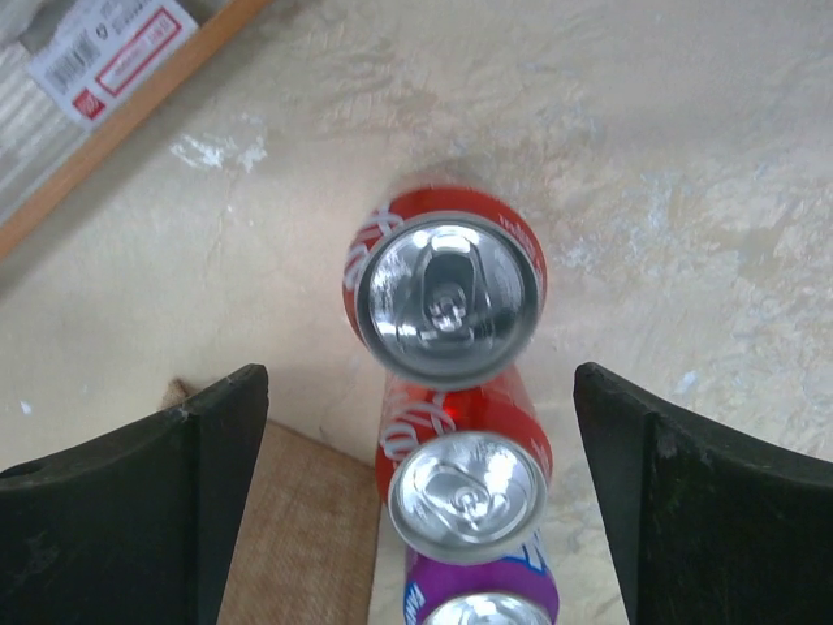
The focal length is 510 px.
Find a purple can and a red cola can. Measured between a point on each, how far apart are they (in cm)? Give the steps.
Purple can: at (516, 585), depth: about 19.3 cm
Red cola can: at (444, 287), depth: about 14.6 cm
Offset across the image: about 11.4 cm
Depth offset = 19.3 - 14.6 = 4.7 cm
Total distance = sqrt(offset across the image^2 + depth offset^2) = sqrt(11.4^2 + 4.7^2) = 12.3 cm
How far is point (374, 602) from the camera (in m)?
0.341
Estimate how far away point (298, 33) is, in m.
0.226
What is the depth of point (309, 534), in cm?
25.5
